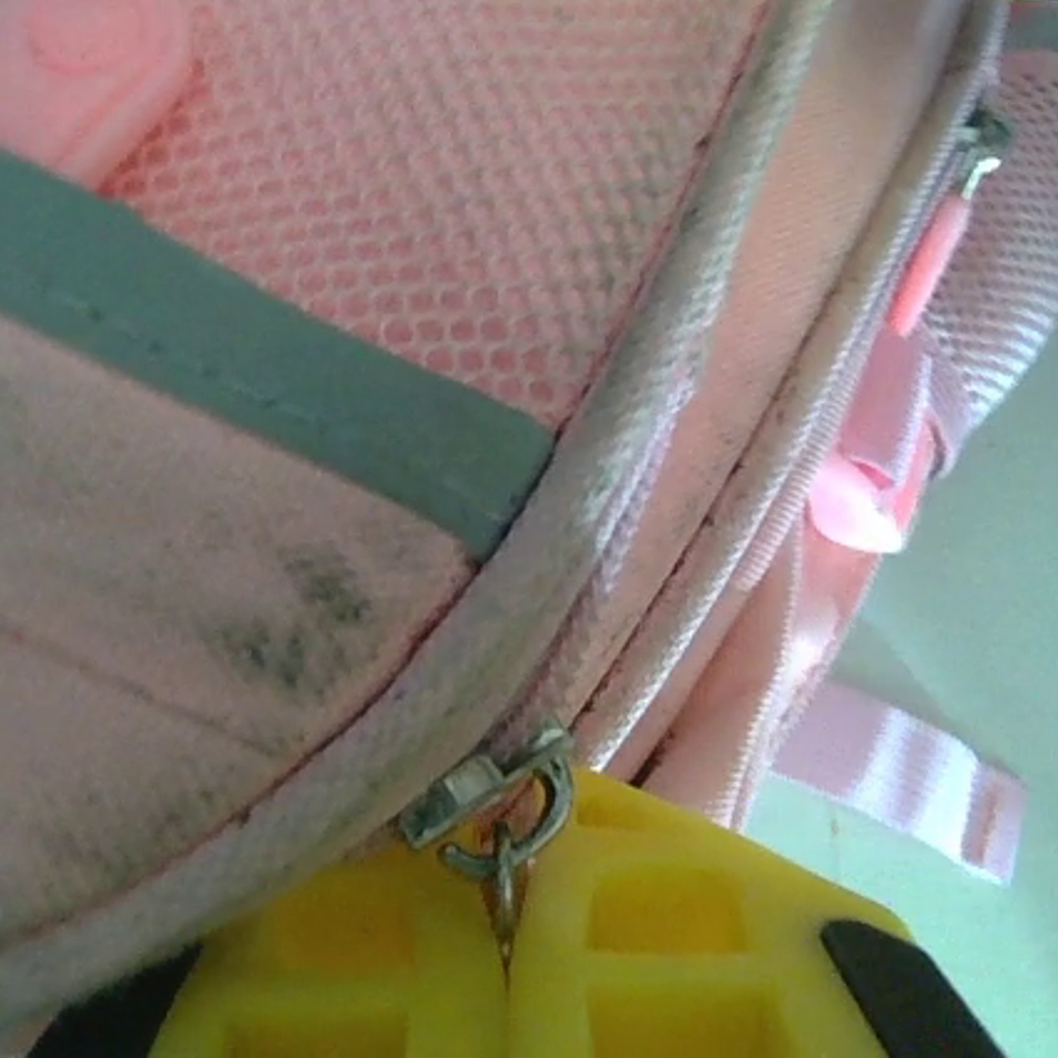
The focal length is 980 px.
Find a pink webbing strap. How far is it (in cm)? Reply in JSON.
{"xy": [855, 748], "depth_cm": 23.1}
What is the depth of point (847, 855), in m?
0.226
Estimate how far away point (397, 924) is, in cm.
6.5
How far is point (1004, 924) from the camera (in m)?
0.241
